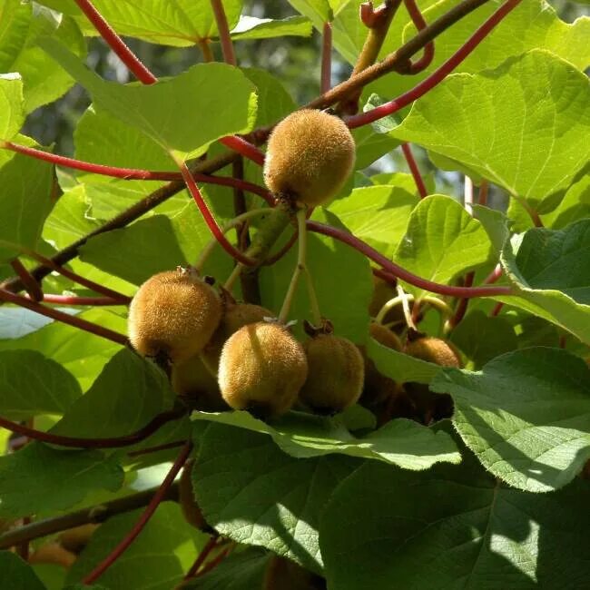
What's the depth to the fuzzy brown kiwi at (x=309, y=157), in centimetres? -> 77.9
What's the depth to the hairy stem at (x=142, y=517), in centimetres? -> 86.9
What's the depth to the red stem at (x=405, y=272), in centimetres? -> 81.9
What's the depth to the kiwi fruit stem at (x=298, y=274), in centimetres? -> 80.2
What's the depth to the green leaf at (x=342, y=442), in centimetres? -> 74.7
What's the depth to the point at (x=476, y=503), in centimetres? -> 80.5
